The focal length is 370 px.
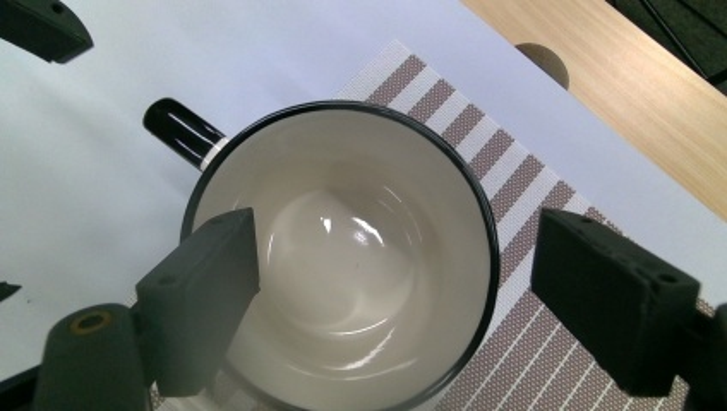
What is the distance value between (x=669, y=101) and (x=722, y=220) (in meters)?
0.08

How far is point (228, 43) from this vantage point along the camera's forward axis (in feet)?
0.70

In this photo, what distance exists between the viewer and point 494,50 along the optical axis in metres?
0.23

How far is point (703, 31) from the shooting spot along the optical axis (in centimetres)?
103.3

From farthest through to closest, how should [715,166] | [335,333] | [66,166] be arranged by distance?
[715,166]
[66,166]
[335,333]

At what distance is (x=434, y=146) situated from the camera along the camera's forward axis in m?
0.11

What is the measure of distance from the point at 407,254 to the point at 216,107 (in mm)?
132

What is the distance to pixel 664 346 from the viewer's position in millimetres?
63

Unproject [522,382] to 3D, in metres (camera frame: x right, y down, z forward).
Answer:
(0.082, 0.091, 0.190)

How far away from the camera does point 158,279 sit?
0.211 feet

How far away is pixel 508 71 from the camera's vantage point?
0.734ft

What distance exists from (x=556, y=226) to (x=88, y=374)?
9.1cm

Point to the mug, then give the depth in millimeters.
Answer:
(343,257), 187 millimeters

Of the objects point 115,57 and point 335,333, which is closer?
point 335,333

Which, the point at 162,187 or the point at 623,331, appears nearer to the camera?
the point at 623,331

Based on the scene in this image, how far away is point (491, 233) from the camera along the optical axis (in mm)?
104

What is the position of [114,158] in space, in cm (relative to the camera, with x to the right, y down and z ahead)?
(-13.3, -2.5, 19.8)
